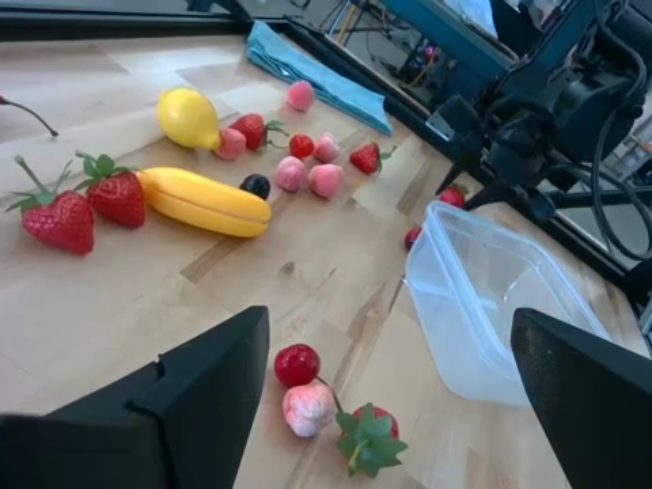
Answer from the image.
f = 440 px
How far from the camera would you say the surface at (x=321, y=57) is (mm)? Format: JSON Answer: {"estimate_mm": 1076}
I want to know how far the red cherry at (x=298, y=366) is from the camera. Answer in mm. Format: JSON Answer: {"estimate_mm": 285}
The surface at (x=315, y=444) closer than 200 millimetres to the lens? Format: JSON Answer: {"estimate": false}
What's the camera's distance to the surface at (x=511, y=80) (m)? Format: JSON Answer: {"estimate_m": 0.480}
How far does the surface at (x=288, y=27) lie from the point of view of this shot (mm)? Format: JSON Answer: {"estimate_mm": 1036}
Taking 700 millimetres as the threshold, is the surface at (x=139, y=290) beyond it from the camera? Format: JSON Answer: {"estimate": false}
